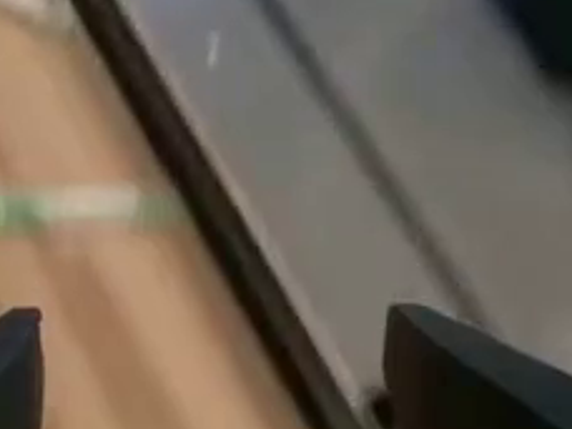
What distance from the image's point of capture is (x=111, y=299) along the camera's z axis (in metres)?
0.392

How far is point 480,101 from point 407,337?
252.1 cm

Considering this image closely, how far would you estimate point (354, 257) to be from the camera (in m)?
1.860

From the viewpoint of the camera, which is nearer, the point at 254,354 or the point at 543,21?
the point at 254,354

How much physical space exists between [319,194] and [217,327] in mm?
1497

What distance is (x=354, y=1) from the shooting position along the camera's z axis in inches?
96.32

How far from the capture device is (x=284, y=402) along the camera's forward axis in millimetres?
422

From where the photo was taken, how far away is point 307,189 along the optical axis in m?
1.889

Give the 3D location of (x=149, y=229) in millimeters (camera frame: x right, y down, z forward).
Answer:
(-74, 8, 428)

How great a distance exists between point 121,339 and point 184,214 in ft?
0.293

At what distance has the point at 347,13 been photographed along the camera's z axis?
238.7 cm

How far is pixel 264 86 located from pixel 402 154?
16.41 inches

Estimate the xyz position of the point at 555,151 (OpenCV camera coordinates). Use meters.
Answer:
(0.798, -0.192, 2.622)

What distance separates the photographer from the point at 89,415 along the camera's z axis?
354mm

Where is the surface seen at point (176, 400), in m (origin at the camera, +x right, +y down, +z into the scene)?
(-0.053, 0.088, 0.385)

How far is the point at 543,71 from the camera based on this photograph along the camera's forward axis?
9.426 ft

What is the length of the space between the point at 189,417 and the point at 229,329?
0.184 feet

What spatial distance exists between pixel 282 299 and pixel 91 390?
11.7cm

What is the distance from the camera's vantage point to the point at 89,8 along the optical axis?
0.470 metres

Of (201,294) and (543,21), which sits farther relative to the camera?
(543,21)
